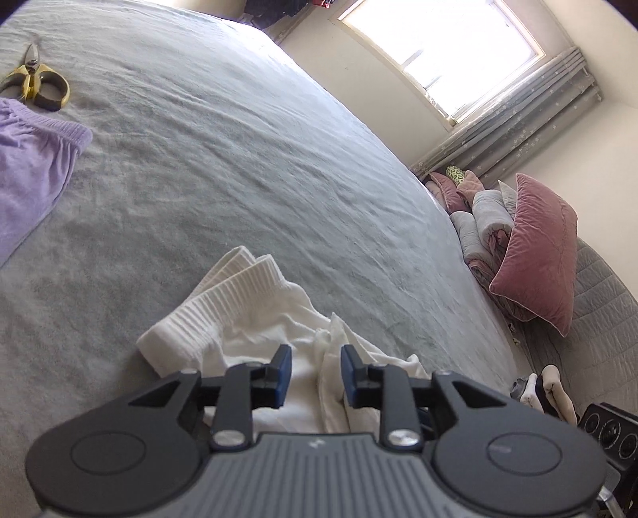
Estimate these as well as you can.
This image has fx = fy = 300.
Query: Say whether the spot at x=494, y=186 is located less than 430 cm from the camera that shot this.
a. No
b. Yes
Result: b. Yes
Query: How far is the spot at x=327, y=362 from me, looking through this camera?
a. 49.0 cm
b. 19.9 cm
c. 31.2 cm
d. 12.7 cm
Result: b. 19.9 cm
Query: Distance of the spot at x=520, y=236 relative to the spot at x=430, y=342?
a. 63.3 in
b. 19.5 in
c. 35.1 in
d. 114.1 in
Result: c. 35.1 in
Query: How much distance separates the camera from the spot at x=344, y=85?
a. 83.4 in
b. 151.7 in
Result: a. 83.4 in
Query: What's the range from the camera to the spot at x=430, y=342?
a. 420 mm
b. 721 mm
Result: a. 420 mm
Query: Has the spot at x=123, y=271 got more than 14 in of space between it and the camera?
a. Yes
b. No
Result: b. No
